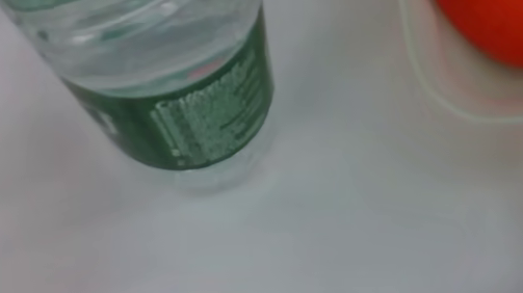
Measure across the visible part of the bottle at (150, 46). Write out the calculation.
True span ≈ 6.1 cm
Edge pixels: (32, 46), (265, 46)
Span in pixels = 265 - 32 = 233 px
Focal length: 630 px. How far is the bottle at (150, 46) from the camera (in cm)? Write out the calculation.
Depth = focal length × true span / span in pixels = 630 × 6.1 / 233 = 16.5 cm
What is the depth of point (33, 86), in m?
0.247
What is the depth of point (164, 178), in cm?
23.5
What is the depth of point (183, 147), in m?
0.189
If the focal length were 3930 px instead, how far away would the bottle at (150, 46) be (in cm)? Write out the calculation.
Depth = focal length × true span / span in pixels = 3930 × 6.1 / 233 = 102.9 cm
